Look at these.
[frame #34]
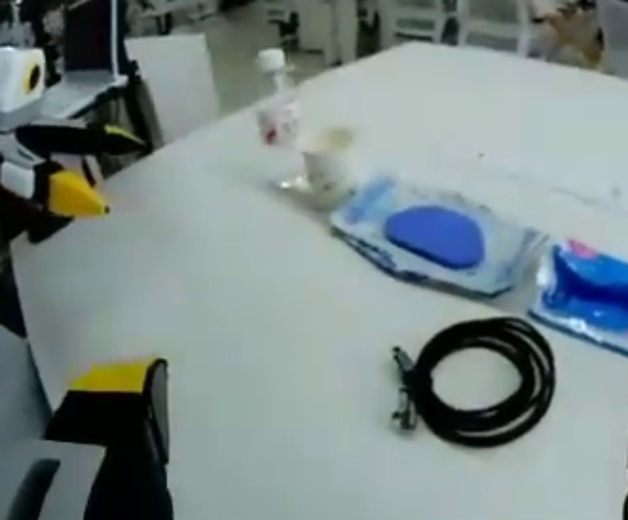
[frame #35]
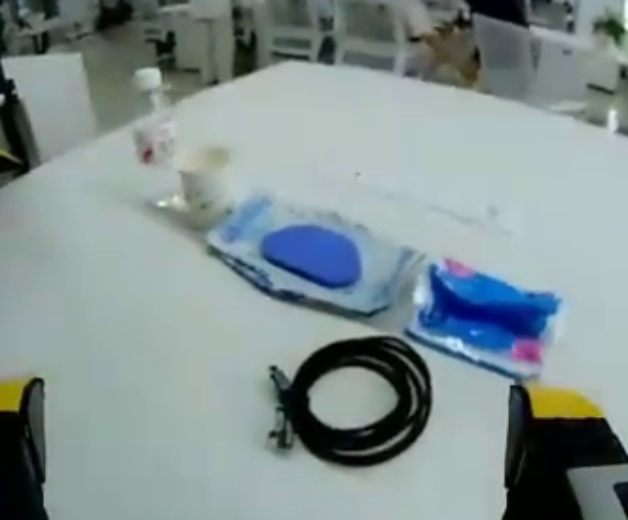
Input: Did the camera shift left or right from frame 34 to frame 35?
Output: right
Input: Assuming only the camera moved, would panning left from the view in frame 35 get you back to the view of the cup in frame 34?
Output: yes
